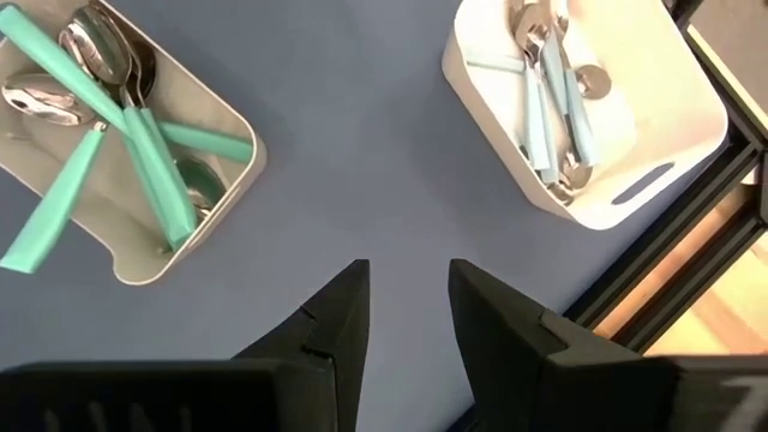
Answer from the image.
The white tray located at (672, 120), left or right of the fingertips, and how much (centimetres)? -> right: 23.0
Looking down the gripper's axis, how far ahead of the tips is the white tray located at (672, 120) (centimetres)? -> 23.2
